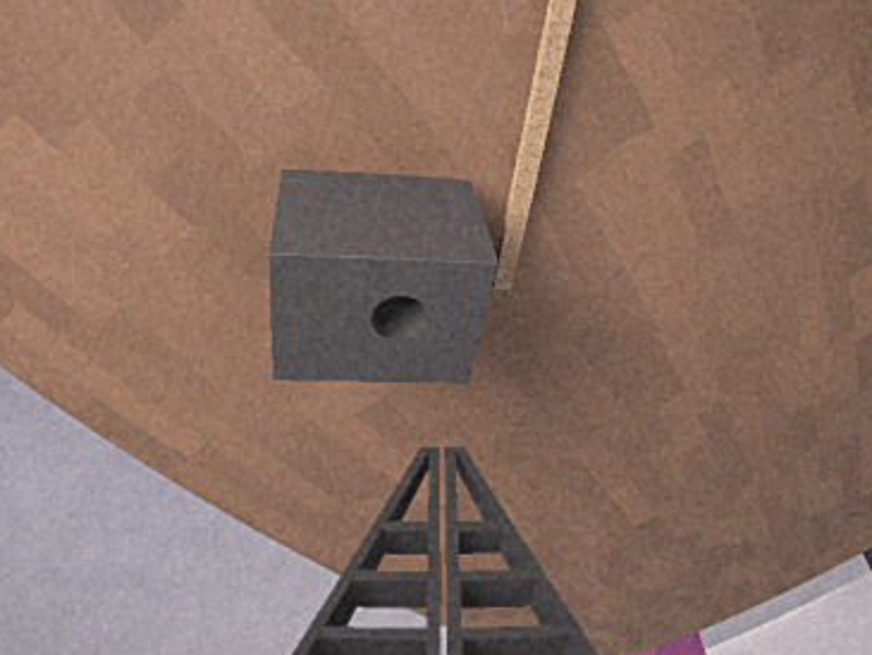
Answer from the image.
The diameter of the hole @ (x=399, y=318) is 21 mm.
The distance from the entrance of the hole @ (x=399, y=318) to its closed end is 17 mm.
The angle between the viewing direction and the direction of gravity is 42°.
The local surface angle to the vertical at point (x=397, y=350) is 88°.
